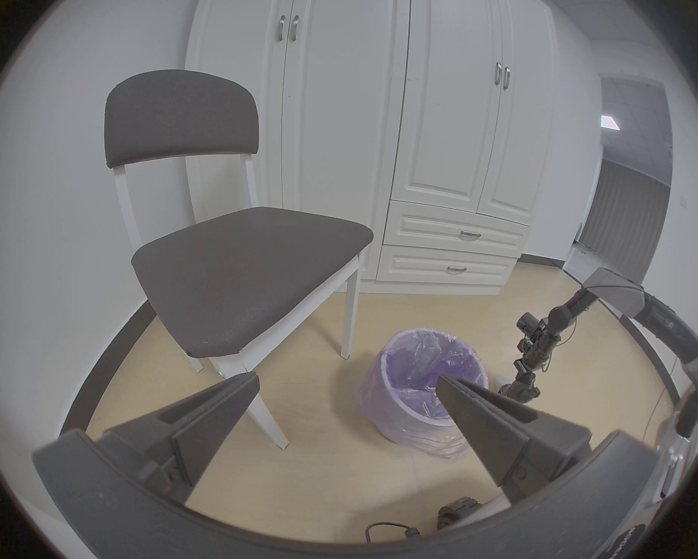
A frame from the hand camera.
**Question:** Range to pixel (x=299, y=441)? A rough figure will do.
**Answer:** 396 mm

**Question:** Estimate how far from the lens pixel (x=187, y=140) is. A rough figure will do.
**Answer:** 290 mm

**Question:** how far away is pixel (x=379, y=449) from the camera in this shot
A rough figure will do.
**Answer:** 395 mm

